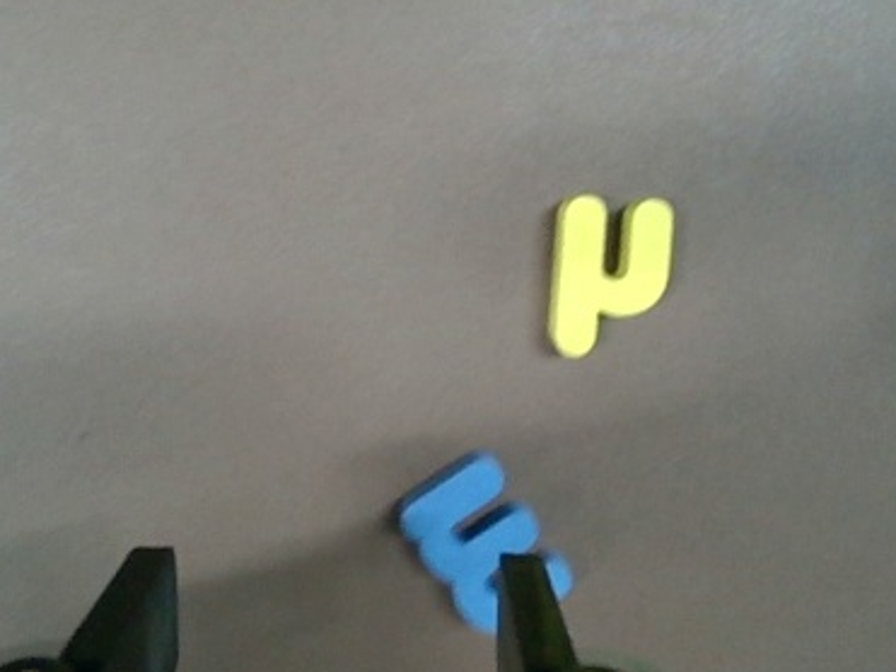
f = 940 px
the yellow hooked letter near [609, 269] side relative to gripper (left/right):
Right
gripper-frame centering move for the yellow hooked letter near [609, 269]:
Right 0.057 m, up 0.059 m
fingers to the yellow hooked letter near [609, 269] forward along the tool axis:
0.046 m
